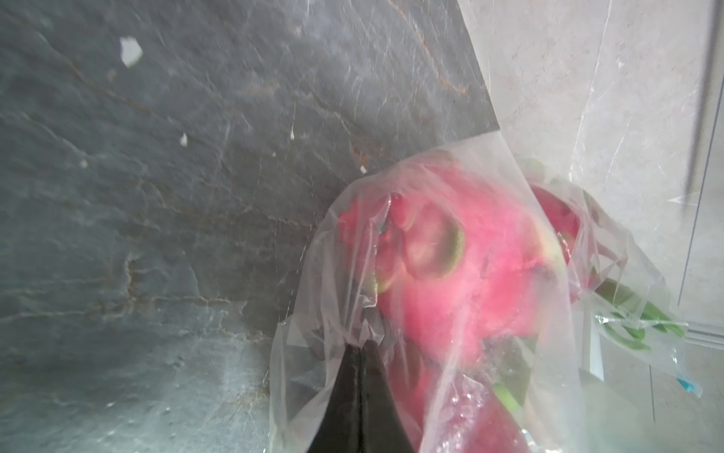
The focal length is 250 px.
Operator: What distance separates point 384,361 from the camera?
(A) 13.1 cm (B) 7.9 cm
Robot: (A) 13.1 cm
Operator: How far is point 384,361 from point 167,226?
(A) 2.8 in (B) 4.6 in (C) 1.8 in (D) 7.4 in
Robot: (B) 4.6 in
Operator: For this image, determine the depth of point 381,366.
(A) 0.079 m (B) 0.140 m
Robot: (A) 0.079 m
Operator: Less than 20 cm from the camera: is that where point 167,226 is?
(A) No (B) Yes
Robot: (B) Yes
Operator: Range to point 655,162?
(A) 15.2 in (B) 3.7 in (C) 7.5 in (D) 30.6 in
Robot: (A) 15.2 in
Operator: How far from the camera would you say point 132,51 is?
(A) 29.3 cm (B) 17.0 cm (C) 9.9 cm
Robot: (C) 9.9 cm
